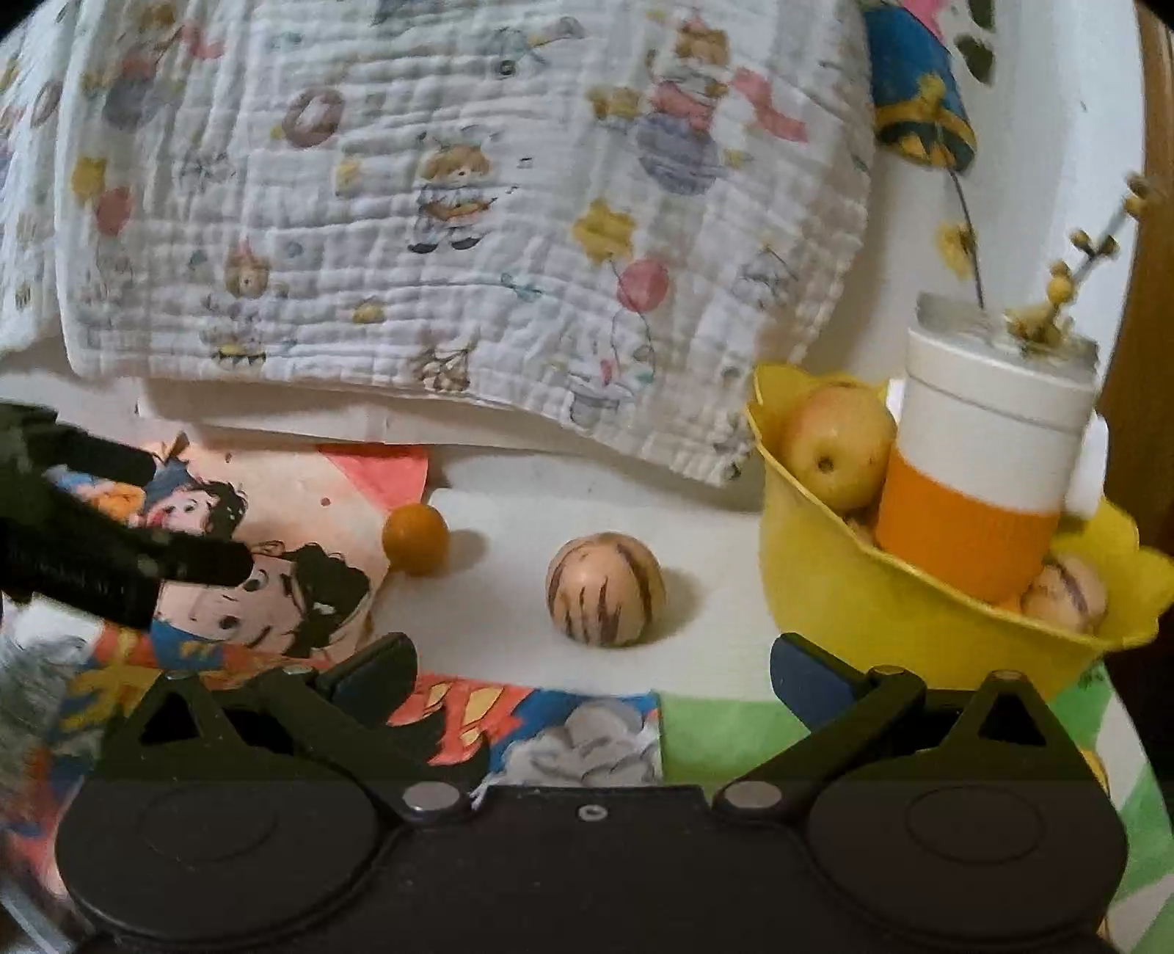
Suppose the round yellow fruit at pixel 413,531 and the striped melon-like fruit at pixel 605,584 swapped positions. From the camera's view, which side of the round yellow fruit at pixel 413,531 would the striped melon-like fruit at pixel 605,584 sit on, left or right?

left

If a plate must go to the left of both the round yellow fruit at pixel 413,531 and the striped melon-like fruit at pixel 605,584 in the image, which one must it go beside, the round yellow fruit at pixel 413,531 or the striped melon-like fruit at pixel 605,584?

the round yellow fruit

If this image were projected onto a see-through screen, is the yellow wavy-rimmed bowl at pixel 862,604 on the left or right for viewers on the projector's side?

right

